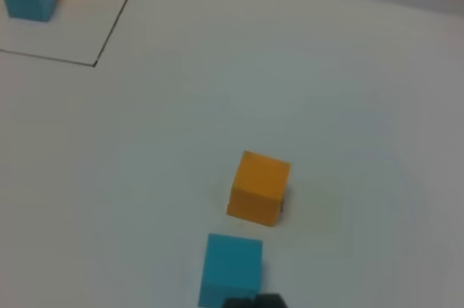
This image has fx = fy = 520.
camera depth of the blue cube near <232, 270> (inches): 14.0
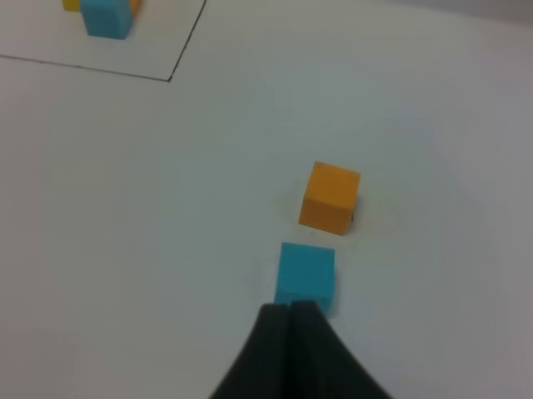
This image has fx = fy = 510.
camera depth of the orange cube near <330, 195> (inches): 15.8
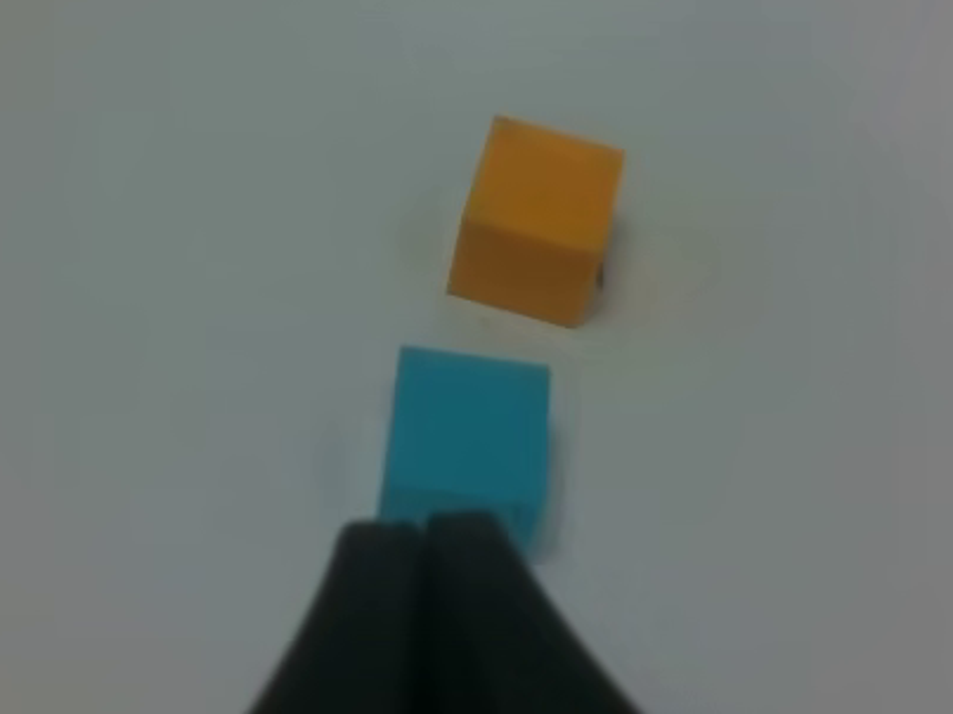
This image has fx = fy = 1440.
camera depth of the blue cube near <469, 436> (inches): 14.1
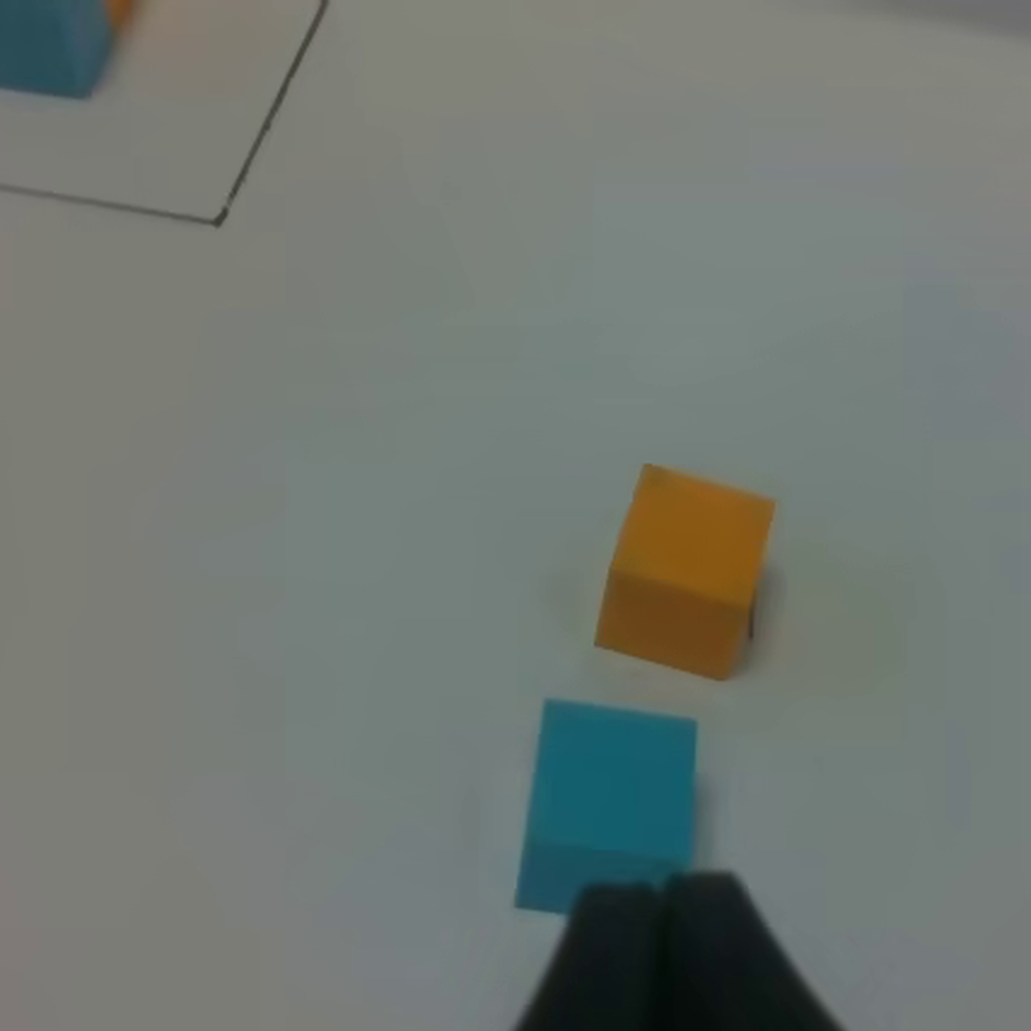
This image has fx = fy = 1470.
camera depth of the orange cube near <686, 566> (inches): 15.8
